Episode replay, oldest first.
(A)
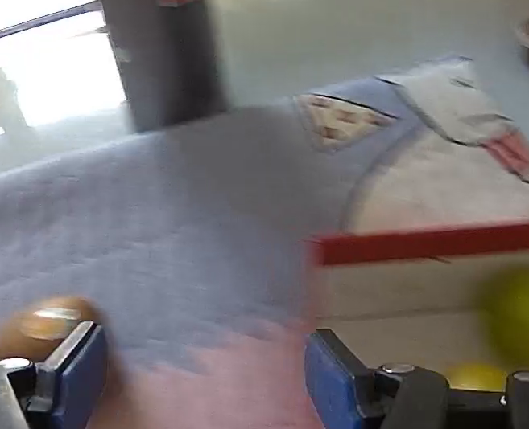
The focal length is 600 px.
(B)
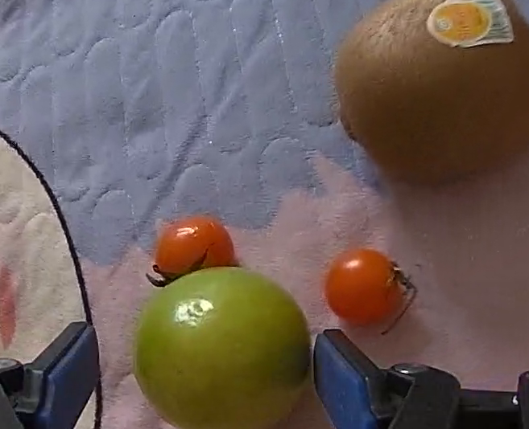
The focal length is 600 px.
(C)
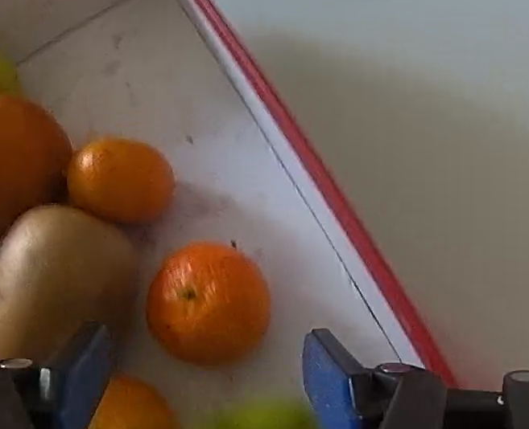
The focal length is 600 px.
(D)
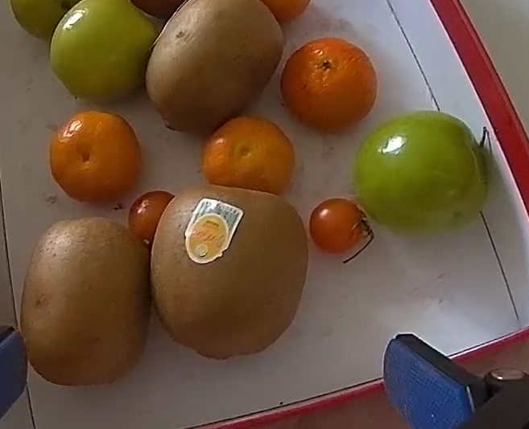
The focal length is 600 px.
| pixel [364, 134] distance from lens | 26.6cm |
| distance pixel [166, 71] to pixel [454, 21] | 11.9cm |
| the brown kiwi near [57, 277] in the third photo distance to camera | 18.3cm |
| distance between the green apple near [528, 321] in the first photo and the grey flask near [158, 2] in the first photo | 27.5cm |
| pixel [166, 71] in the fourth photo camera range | 24.1cm |
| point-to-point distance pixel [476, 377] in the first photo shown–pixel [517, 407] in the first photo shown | 18.2cm |
